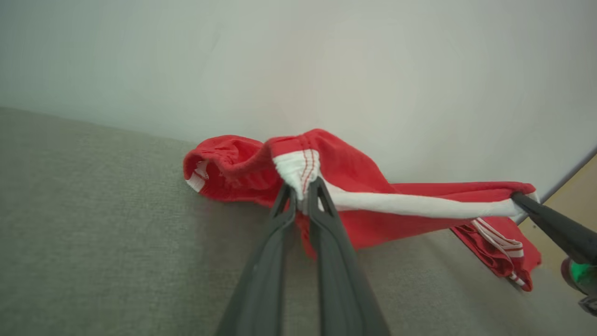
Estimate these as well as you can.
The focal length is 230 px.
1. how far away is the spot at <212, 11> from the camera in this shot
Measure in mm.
312 millimetres.
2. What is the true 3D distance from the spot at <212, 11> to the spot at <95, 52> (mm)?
176 millimetres.
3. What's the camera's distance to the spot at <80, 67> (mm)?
310 millimetres.
